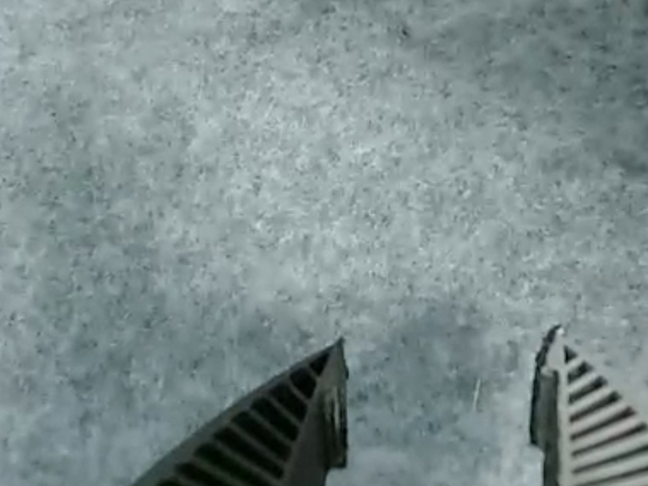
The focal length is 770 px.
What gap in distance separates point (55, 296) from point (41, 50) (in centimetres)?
6.5

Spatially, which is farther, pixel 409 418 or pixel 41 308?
pixel 41 308

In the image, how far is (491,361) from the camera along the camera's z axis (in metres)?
0.143

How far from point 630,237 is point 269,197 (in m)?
0.075

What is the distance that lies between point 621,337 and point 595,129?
0.138 feet

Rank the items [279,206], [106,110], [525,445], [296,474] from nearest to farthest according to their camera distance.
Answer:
[296,474], [525,445], [279,206], [106,110]

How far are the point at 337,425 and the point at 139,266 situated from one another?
0.236ft

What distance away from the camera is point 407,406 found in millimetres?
146

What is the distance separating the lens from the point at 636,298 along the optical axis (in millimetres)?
138

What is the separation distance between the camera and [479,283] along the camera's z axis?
149 mm

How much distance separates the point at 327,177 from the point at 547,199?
0.153 feet

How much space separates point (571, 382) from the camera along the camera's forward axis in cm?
11.0

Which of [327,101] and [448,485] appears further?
[327,101]

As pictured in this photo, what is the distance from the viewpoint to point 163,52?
19.0 centimetres

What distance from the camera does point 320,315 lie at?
15.7cm

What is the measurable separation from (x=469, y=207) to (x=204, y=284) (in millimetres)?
59

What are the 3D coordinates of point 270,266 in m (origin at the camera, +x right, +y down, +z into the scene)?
(-0.011, 0.005, 0.164)

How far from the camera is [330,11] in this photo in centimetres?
17.7

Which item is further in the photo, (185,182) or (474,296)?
(185,182)

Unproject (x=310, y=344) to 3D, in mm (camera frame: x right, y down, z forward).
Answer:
(-3, 20, 156)

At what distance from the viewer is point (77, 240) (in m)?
0.183

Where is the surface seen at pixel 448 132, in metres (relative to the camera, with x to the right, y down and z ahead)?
(0.026, -0.023, 0.160)

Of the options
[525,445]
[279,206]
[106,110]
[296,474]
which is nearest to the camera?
[296,474]
